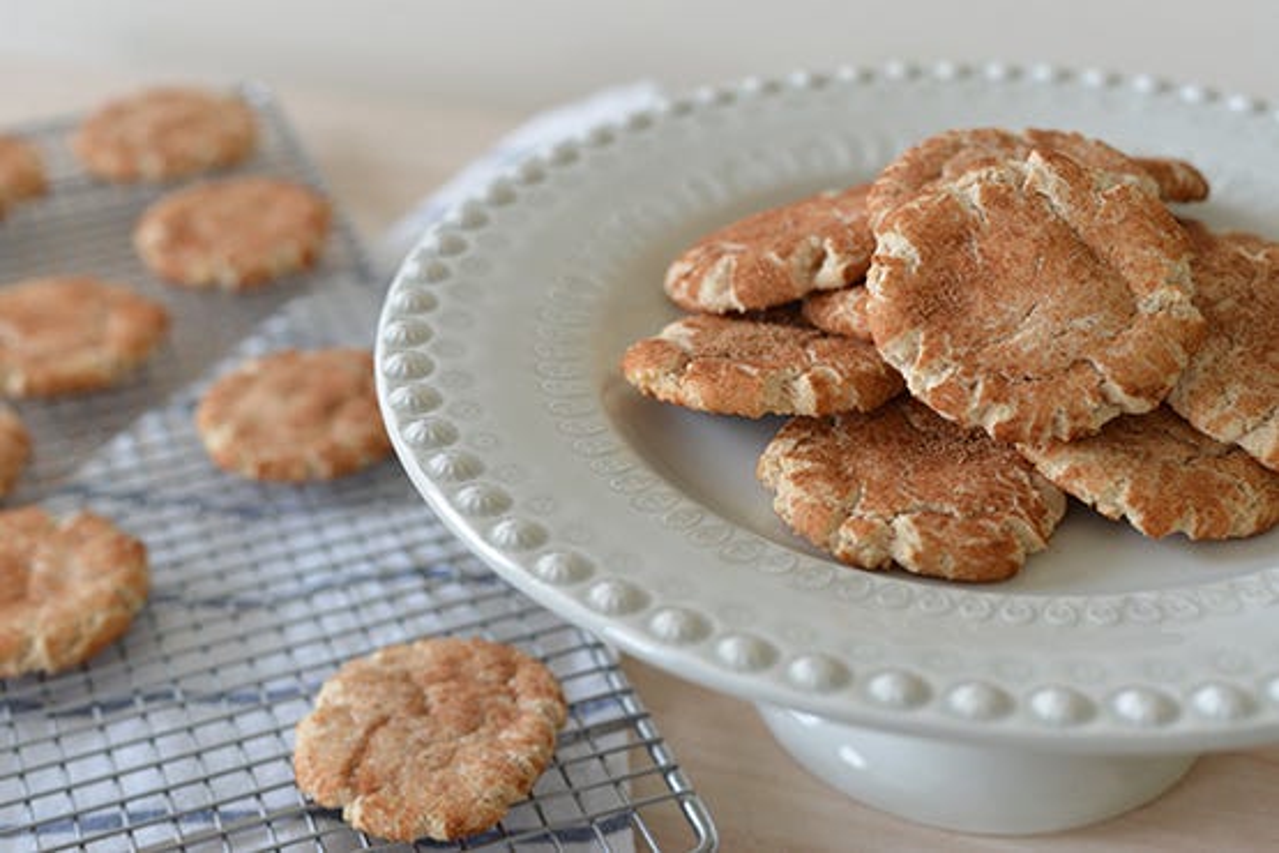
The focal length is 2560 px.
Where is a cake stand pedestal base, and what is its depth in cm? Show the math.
Location: (971, 775)
Edges: (777, 738), (1160, 794)
Apparent size = sqrt((1160 - 777)**2 + (794 - 738)**2) = 387 px
True size ~ 8.9 cm
Distance = focal length * true size / apparent size = 2560 * 8.9 / 387 = 58.9 cm
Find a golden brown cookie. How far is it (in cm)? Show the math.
Location: (1019, 146)
Edges: (874, 180), (1197, 169)
Apparent size = sqrt((1197 - 874)**2 + (180 - 169)**2) = 323 px
True size ~ 7.6 cm
Distance = focal length * true size / apparent size = 2560 * 7.6 / 323 = 60.2 cm
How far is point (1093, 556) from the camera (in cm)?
55.7
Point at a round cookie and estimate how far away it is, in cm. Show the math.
Location: (1035, 298)
Edges: (867, 287), (1194, 307)
Apparent size = sqrt((1194 - 867)**2 + (307 - 287)**2) = 328 px
True size ~ 7.1 cm
Distance = focal length * true size / apparent size = 2560 * 7.1 / 328 = 55.4 cm
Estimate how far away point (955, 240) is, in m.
0.562
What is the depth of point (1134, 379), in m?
0.542
